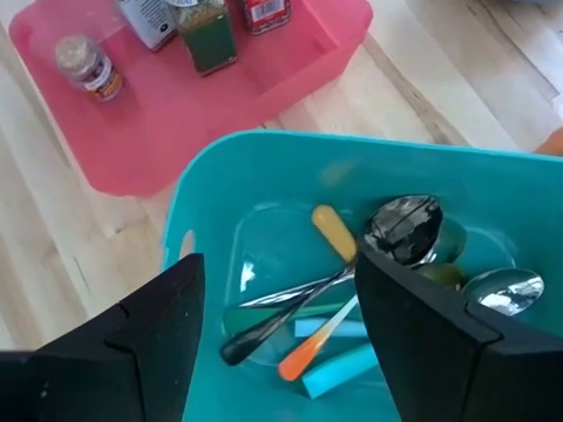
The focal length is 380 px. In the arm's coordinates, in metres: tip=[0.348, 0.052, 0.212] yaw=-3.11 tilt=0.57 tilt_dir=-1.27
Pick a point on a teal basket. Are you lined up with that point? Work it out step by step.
Teal basket: at (231, 176)
Spot straight below the gripper: (309, 277)
Gap right in the picture ≈ -0.050 m
Gap up in the picture ≈ 0.069 m
Picture right, in the arm's axes = (cos(yaw), sin(yaw)) = (cos(-3.11), sin(-3.11)) = (-1.000, -0.032)
Picture up, in the arm's axes = (-sin(yaw), cos(yaw)) = (0.032, -1.000)
Move = gap right · picture right + gap up · picture up = -0.050 · (-1.000, -0.032) + 0.069 · (0.032, -1.000) = (0.052, -0.067) m
Target = tip + move = (0.348, 0.052) + (0.052, -0.067) = (0.400, -0.015) m
Length of the move = √(0.052² + (-0.067)²) = 0.085 m
Lined up (within 0.02 m)? 0.085 ≥ 0.02, so no
